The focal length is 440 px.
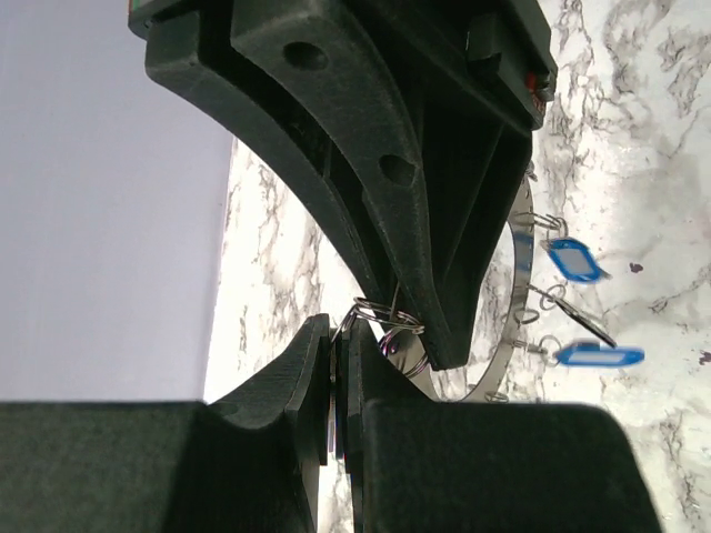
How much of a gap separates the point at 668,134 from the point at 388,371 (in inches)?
14.28

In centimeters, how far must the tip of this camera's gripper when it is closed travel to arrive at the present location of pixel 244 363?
52.1

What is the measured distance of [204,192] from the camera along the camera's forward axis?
689mm

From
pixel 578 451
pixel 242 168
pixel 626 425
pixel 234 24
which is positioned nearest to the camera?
pixel 578 451

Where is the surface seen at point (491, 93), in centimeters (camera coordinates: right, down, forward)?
(3.3, -4.4, 10.8)

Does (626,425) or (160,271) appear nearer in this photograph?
(626,425)

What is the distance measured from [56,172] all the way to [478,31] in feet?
1.939

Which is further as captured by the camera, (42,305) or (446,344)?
(42,305)

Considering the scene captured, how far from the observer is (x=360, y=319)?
0.444 ft

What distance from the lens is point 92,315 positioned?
567mm

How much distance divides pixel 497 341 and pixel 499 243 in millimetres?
92

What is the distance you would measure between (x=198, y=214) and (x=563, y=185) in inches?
20.76

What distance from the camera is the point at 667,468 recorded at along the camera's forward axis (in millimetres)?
317

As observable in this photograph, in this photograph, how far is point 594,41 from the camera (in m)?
0.379

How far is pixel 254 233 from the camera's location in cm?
64.9

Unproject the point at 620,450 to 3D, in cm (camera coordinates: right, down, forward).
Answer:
(2.0, 1.4, 3.3)

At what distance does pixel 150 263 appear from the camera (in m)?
0.626

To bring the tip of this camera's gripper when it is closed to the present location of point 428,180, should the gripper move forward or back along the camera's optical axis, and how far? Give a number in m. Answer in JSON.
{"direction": "back", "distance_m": 0.026}

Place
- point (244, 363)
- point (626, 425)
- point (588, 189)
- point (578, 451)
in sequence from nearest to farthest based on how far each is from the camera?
1. point (578, 451)
2. point (626, 425)
3. point (588, 189)
4. point (244, 363)

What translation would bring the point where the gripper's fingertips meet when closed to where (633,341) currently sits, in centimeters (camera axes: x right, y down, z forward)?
(22.2, 3.6, 18.9)

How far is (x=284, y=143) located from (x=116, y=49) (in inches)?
24.59

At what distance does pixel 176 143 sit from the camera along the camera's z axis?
648mm

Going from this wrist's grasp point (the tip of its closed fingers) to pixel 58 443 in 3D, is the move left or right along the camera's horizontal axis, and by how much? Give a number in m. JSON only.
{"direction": "left", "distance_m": 0.016}

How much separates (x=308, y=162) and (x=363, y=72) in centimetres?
3.7

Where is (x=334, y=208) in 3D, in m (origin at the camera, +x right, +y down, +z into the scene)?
(-0.007, -0.017, 0.118)

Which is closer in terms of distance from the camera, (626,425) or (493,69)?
(493,69)

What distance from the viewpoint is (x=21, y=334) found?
0.507 meters
